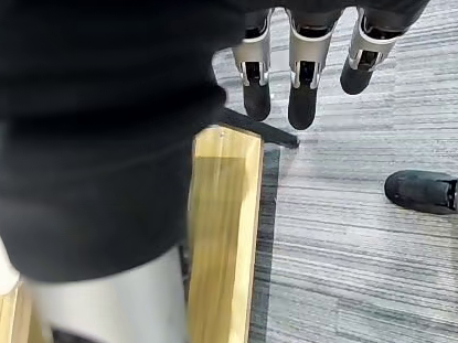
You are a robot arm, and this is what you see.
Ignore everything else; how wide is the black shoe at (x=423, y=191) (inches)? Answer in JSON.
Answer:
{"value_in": 2.5}
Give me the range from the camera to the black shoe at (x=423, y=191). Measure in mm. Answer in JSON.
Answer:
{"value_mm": 510}
